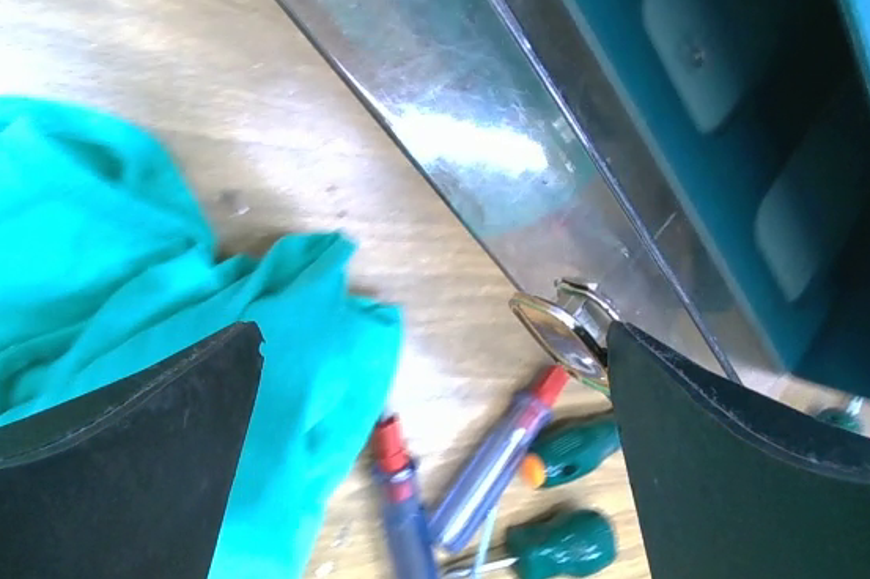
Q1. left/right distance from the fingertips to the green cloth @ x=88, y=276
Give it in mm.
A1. 103 mm left

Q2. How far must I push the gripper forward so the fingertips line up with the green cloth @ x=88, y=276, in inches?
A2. 1.3 in

